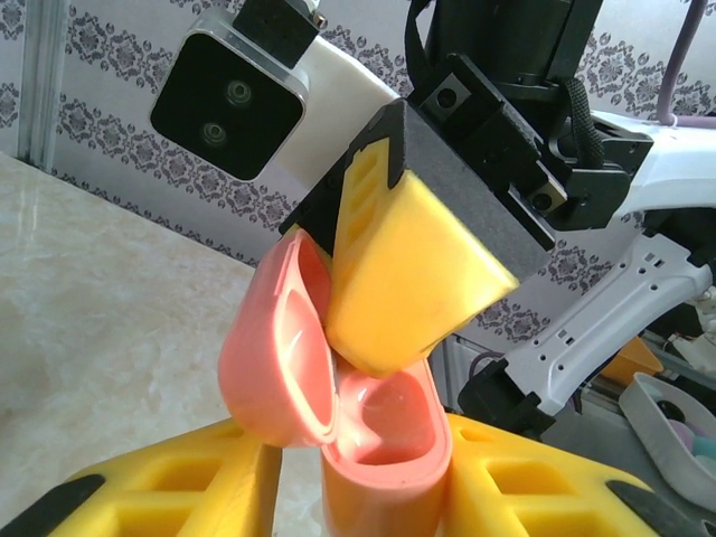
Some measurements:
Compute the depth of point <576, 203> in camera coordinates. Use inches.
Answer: 8.9 inches
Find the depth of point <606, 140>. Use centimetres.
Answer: 22.7 centimetres
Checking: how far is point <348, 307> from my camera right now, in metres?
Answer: 0.084 metres
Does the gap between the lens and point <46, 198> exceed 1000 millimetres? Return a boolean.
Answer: False
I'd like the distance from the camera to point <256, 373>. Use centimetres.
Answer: 6.1 centimetres
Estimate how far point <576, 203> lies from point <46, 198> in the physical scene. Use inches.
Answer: 27.5 inches
